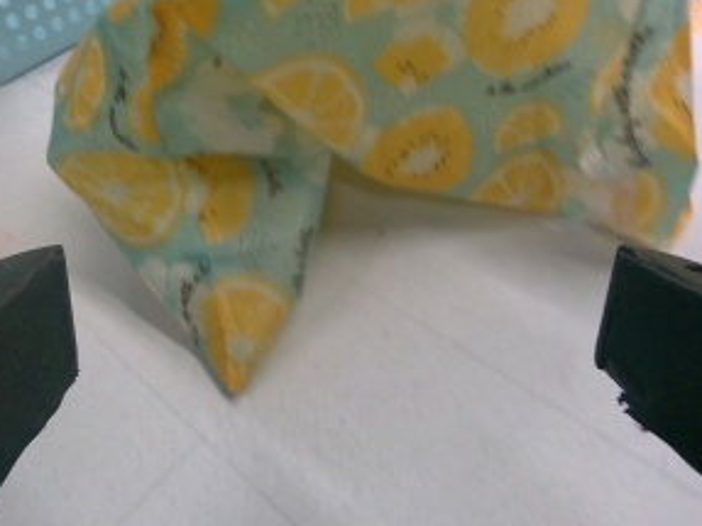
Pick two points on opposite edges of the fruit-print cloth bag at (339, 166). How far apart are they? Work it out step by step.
Actual size ≈ 25.3 cm
Endpoints: (52, 166), (693, 166)
Apparent size = 693 - 52 = 641 px
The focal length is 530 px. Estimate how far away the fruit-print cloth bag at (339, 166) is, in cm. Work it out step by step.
Distance from the camera = focal length × actual size / apparent size = 530 × 25.3 / 641 = 20.9 cm
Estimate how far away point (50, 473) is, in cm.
19.7
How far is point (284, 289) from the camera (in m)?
0.21
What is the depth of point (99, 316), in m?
0.24
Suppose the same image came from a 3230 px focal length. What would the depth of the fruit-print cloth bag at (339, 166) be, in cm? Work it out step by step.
Distance from the camera = focal length × actual size / apparent size = 3230 × 25.3 / 641 = 127.5 cm
